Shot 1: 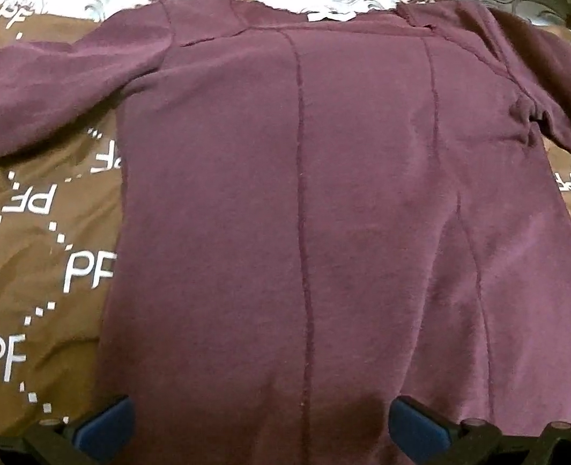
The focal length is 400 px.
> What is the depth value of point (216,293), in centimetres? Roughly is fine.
It's about 20 centimetres away.
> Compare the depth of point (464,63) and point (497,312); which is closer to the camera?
Point (497,312) is closest.
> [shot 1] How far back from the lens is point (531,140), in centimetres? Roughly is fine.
Depth: 32 centimetres.
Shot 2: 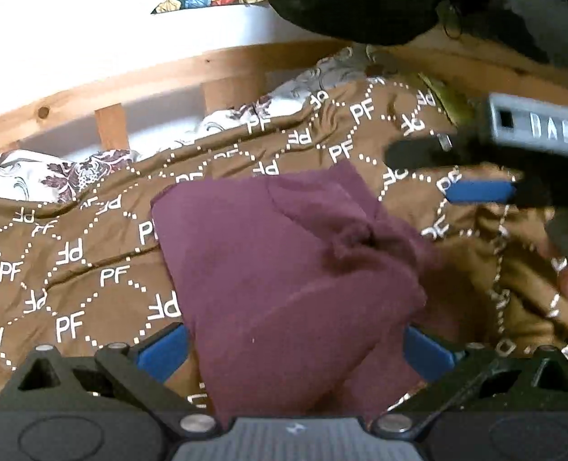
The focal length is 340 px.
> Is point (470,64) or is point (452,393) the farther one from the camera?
My answer is point (470,64).
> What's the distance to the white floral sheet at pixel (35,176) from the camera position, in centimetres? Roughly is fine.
Its depth is about 41 centimetres.
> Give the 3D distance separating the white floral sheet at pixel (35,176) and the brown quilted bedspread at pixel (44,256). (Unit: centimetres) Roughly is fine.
About 18 centimetres apart.
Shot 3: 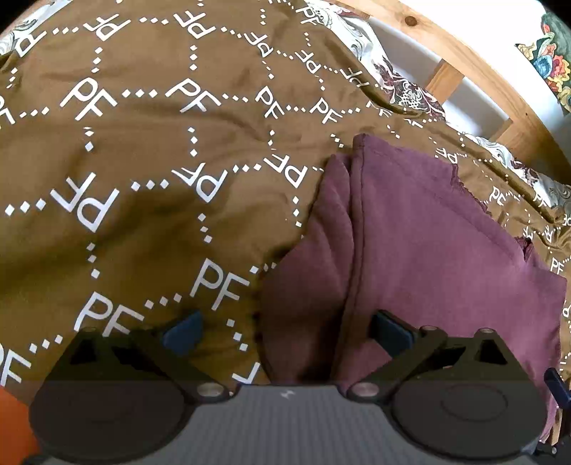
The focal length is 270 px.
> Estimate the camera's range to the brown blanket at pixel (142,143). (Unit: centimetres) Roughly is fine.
About 13 centimetres.
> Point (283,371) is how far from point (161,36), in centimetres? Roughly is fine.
Straight line: 24 centimetres.
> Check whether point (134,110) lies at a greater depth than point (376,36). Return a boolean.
False
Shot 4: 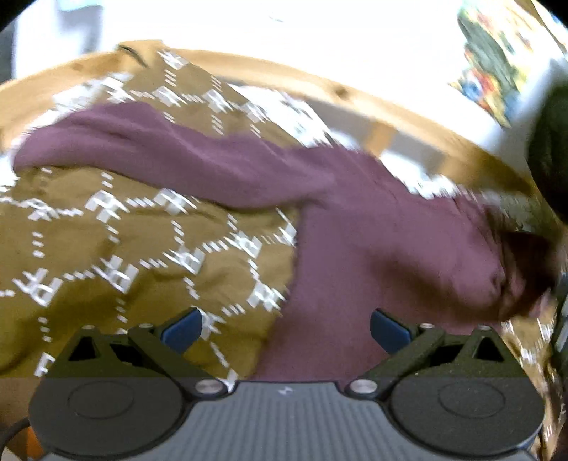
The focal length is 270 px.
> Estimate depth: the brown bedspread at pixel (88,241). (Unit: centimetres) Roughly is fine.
About 18 centimetres from the camera.
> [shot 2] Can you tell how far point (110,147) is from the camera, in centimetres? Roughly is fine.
About 50 centimetres.
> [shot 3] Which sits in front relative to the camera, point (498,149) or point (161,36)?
Point (161,36) is closest.
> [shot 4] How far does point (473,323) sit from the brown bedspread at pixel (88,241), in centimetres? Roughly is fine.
approx 48 centimetres
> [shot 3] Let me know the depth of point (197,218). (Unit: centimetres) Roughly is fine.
Its depth is about 16 centimetres.
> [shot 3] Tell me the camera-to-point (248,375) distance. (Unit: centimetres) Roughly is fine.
Around 14 centimetres.
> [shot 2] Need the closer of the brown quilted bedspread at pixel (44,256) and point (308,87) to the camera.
the brown quilted bedspread at pixel (44,256)
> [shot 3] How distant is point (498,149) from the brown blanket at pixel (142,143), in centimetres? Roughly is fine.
Looks like 56 centimetres.
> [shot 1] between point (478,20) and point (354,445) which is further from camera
My answer is point (478,20).
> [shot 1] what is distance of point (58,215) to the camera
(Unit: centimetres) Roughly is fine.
22 centimetres or so.
